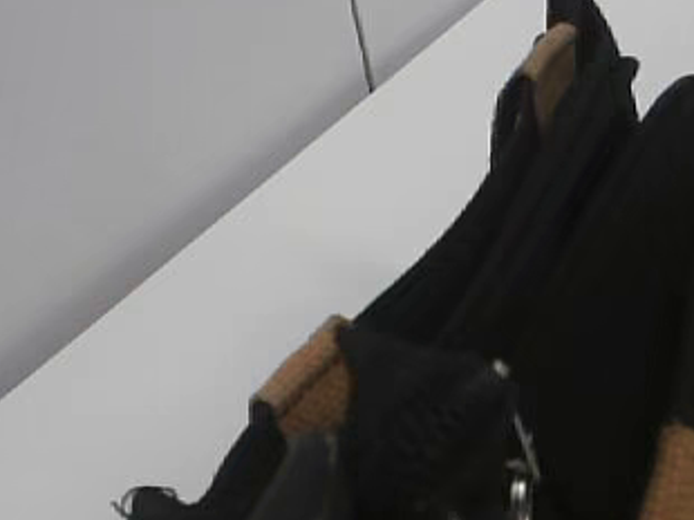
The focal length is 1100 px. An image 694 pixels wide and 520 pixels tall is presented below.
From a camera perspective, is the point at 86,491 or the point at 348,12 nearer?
the point at 86,491

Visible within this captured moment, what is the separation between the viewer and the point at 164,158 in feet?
1.765

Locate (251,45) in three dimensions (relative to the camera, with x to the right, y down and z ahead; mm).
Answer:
(-48, -109, 555)

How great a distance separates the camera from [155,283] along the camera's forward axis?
507 mm

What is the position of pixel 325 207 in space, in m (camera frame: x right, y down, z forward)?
(-0.010, -0.026, 0.530)

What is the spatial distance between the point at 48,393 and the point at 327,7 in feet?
0.836

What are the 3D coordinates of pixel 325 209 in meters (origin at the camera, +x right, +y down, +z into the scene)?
(-0.010, -0.024, 0.529)

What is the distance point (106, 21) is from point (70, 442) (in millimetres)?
183

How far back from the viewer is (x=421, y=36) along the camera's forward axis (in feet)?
2.147

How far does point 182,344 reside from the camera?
0.474 meters

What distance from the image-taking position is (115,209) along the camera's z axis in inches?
20.72

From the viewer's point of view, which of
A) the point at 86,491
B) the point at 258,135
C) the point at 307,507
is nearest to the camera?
the point at 307,507

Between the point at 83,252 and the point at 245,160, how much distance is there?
103 millimetres

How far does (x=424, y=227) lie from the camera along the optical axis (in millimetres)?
506

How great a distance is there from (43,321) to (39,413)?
73 millimetres

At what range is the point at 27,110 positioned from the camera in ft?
1.552

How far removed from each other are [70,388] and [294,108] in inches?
8.15

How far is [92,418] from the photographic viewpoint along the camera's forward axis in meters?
0.450

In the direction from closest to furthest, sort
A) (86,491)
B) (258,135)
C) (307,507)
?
(307,507) < (86,491) < (258,135)

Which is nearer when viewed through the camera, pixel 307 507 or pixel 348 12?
pixel 307 507

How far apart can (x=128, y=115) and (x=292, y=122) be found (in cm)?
11.0

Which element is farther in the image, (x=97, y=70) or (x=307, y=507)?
(x=97, y=70)

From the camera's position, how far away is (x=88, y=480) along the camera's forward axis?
42.5 centimetres
